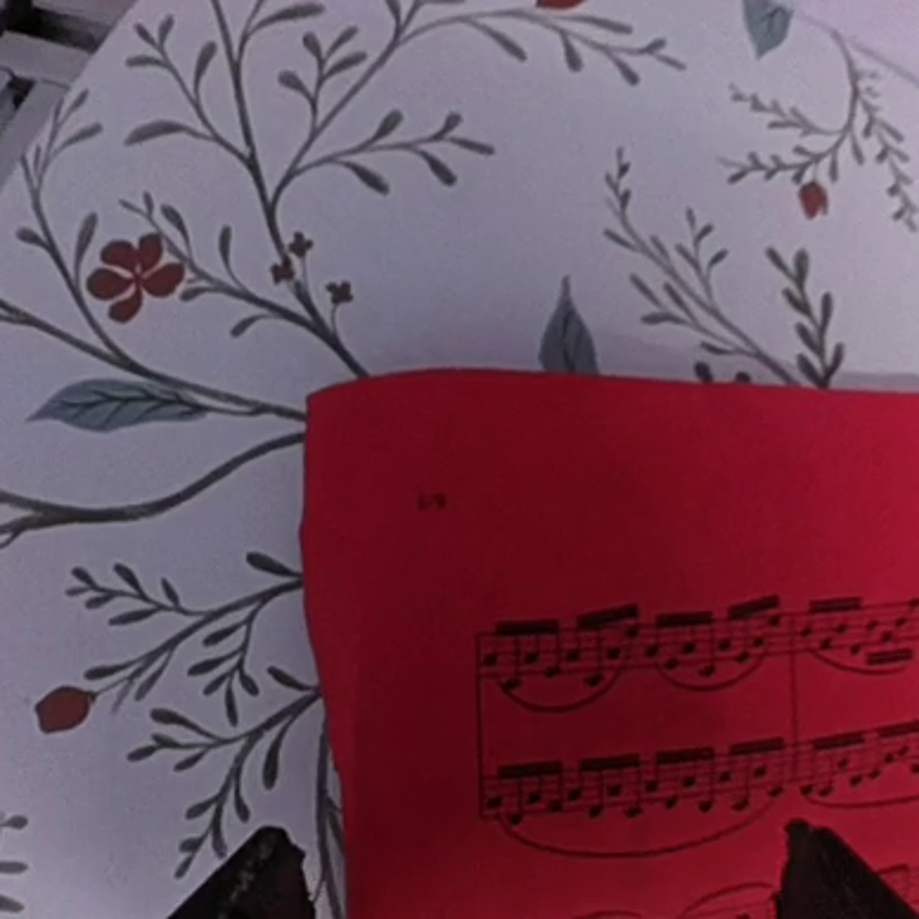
In end-effector terms, how much left/right and up/down until the tool tip points at the red page?
13 millimeters to the right, 16 millimeters up
Along the approach direction, how far is the red page past the fingertips?
(a) 31 millimeters
(b) 20 millimeters
(c) 77 millimeters
(d) 49 millimeters
(a) 31 millimeters
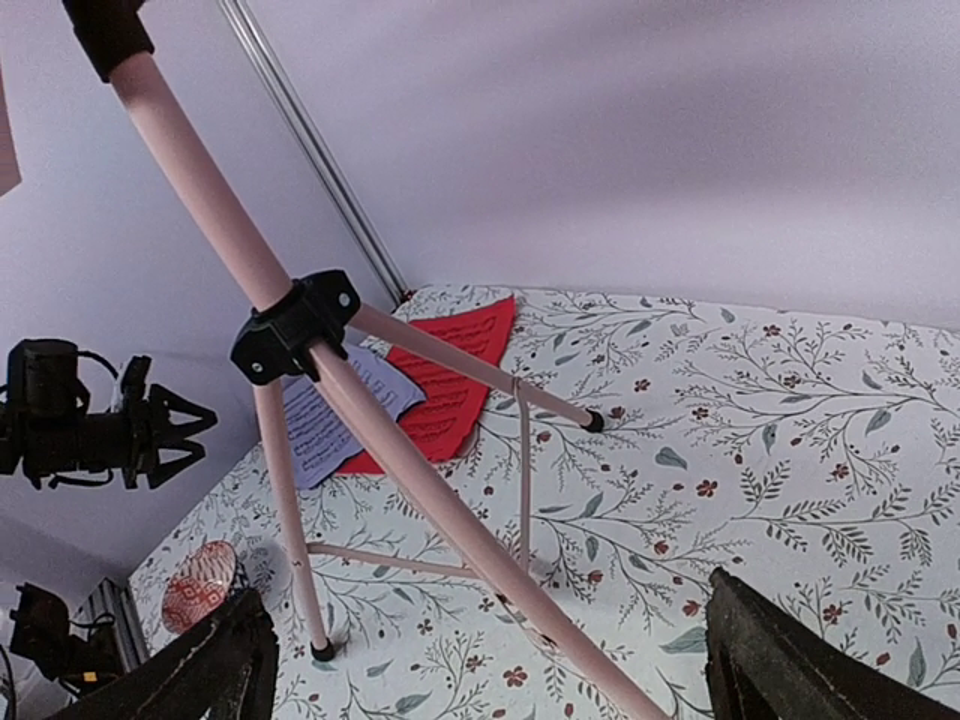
In end-effector terms, how much left/right and up/down until the tool tip points at the pink tripod music stand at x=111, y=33?
(a) 135 millimeters to the right, 140 millimeters down
(b) 135 millimeters to the left, 140 millimeters down
(c) 135 millimeters to the left, 140 millimeters up
(d) 135 millimeters to the right, 140 millimeters up
(c) 135 millimeters to the left, 140 millimeters up
Along the approach direction, how far is the tripod leg at x=267, y=396 past the fingertips?
(a) 124 millimeters
(b) 405 millimeters
(c) 224 millimeters
(a) 124 millimeters
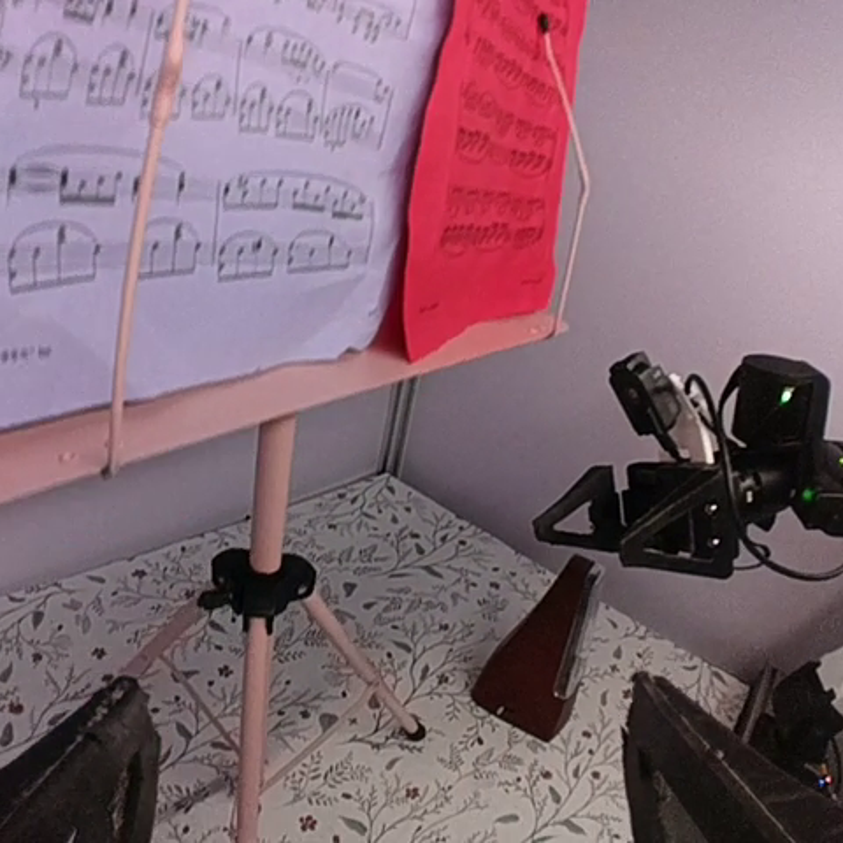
In end-effector terms, how much left/right and up/down until the tool tip points at the red page?
(a) 49 millimeters to the left, 60 millimeters down
(b) 49 millimeters to the left, 60 millimeters up
(c) 49 millimeters to the right, 60 millimeters up
(d) 49 millimeters to the right, 60 millimeters down
(c) 49 millimeters to the right, 60 millimeters up
Along the approach direction, how far is the red page past the fingertips?
(a) 31 millimeters
(b) 125 millimeters
(c) 62 millimeters
(d) 250 millimeters
(d) 250 millimeters
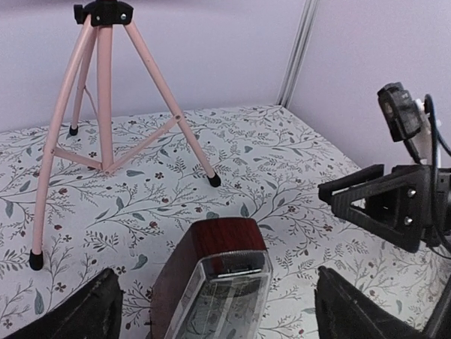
In end-effector terms, how much left/right and up/down until the tool tip points at the slanting leg at x=132, y=31?
(a) 101 millimeters to the right, 104 millimeters down
(b) 101 millimeters to the left, 104 millimeters down
(c) 101 millimeters to the right, 104 millimeters up
(d) 101 millimeters to the left, 104 millimeters up
(d) 101 millimeters to the left, 104 millimeters up
Along the approach direction, how far is the pink music stand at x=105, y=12 past the fingertips?
(a) 449 millimeters
(b) 49 millimeters
(c) 102 millimeters
(d) 215 millimeters
(d) 215 millimeters
